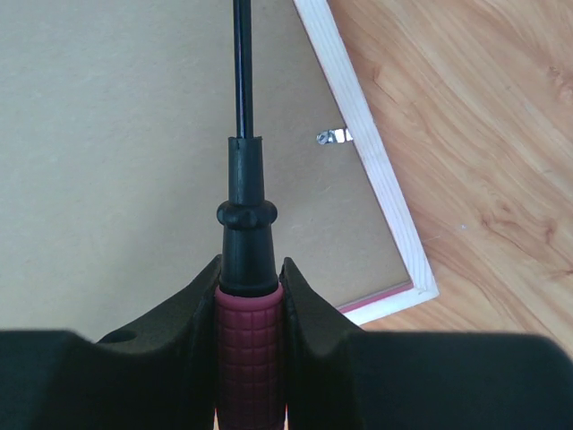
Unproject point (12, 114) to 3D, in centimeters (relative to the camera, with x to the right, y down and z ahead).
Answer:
(-16.2, -5.9, 21.8)

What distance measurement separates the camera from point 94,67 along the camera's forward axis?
0.207 metres

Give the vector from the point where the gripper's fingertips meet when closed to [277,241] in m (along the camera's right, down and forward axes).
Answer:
(0.006, -0.001, 0.108)

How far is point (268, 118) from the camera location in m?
0.222

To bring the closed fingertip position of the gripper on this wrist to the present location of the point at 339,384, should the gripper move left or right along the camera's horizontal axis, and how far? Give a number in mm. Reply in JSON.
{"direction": "right", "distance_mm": 16}

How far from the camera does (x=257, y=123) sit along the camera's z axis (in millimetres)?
223

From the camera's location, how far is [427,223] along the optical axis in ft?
0.856

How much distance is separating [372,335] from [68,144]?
243 mm

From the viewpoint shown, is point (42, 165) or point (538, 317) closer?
point (42, 165)

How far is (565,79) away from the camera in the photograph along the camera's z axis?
22.3cm

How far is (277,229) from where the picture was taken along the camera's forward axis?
25.4 centimetres

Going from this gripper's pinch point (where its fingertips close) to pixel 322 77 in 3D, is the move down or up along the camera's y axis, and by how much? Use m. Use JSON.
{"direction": "up", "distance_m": 0.096}

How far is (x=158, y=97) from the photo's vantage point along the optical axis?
214 millimetres

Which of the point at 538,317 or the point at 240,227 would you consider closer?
the point at 240,227

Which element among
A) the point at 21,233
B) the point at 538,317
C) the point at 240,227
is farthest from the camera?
the point at 538,317

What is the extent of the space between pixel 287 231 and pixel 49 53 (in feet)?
0.566

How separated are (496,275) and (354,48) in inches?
7.30

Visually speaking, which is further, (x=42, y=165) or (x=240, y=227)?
(x=42, y=165)

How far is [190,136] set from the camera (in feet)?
0.736

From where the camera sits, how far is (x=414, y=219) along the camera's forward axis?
0.851ft

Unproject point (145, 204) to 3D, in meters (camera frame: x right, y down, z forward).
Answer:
(-0.090, -0.007, 0.243)

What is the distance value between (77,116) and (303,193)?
0.468 feet

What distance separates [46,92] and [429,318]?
0.297 metres

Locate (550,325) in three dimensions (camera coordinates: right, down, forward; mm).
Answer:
(198, 83, 296)

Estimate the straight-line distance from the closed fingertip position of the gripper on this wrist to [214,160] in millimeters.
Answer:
102

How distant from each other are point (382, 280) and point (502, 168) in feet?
0.349

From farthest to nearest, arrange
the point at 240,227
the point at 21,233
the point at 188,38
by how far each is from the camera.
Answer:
the point at 21,233
the point at 188,38
the point at 240,227
